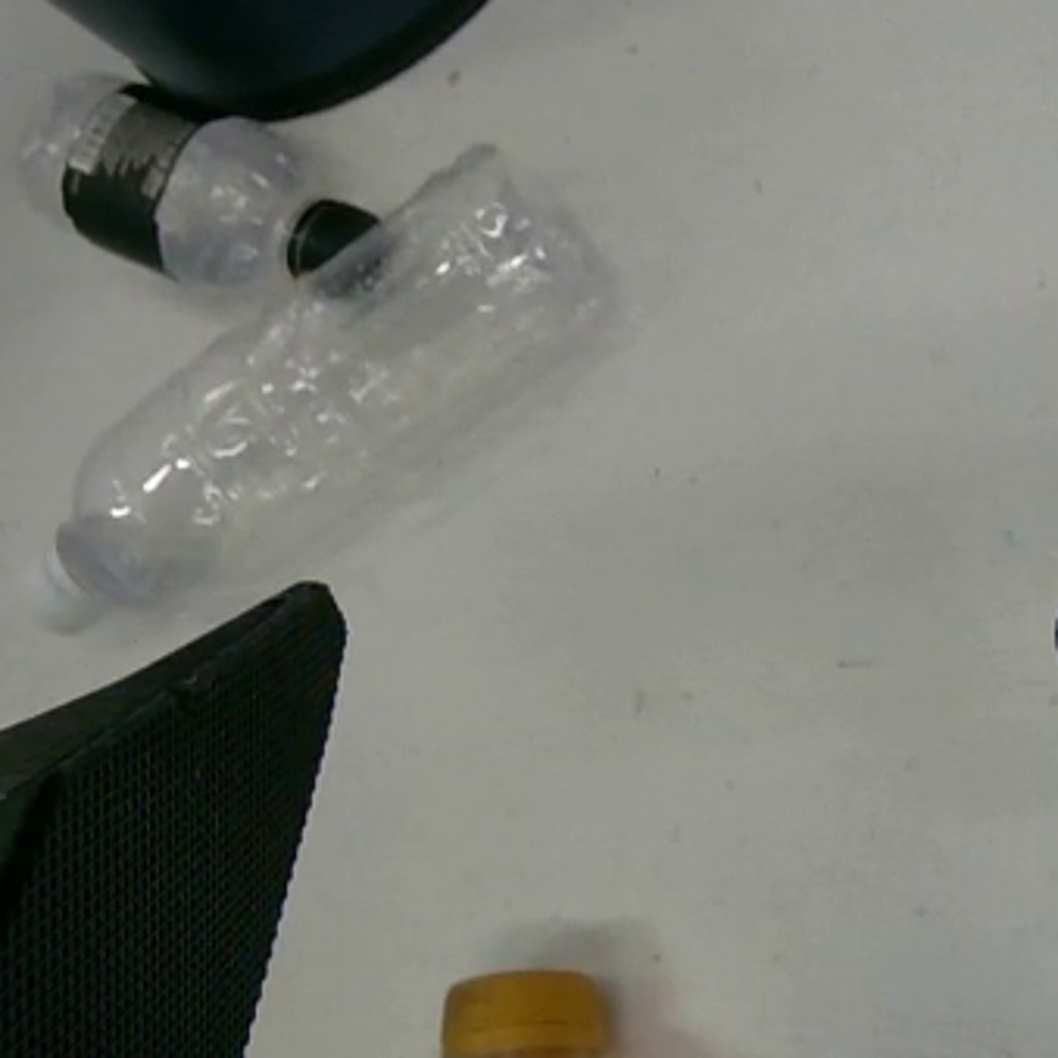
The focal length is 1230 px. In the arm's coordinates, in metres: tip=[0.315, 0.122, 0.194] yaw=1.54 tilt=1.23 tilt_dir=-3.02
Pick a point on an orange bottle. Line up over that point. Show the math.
Orange bottle: pixel (522, 1034)
Spot straight below the gripper: (995, 721)
Gap right in the image ~ -0.110 m
Gap up in the image ~ -0.073 m
Image right, in the arm's axes = (cos(yaw), sin(yaw)) = (cos(1.54), sin(1.54)) = (0.031, 1.000)
Image up, in the arm's axes = (-sin(yaw), cos(yaw)) = (-1.000, 0.031)
Move = gap right * image right + gap up * image up = -0.110 * (0.031, 1.000) + (-0.073) * (-1.000, 0.031) = (0.070, -0.112) m
Target = tip + move = (0.315, 0.122) + (0.070, -0.112) = (0.385, 0.010) m
Distance to move = sqrt(0.070**2 + (-0.112)**2) = 0.132 m
Lined up to begin with (within 0.02 m)? 0.132 >= 0.02, so no
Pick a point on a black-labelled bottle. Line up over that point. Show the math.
Black-labelled bottle: pixel (220, 207)
Spot straight below the gripper: (995, 721)
Gap right in the image ~ -0.227 m
Gap up in the image ~ 0.166 m
Image right, in the arm's axes = (cos(yaw), sin(yaw)) = (cos(1.54), sin(1.54)) = (0.031, 1.000)
Image up, in the arm's axes = (-sin(yaw), cos(yaw)) = (-1.000, 0.031)
Move = gap right * image right + gap up * image up = -0.227 * (0.031, 1.000) + 0.166 * (-1.000, 0.031) = (-0.173, -0.222) m
Target = tip + move = (0.315, 0.122) + (-0.173, -0.222) = (0.142, -0.100) m
Distance to move = sqrt((-0.173)**2 + (-0.222)**2) = 0.281 m
Lined up to begin with (within 0.02 m)? 0.281 >= 0.02, so no
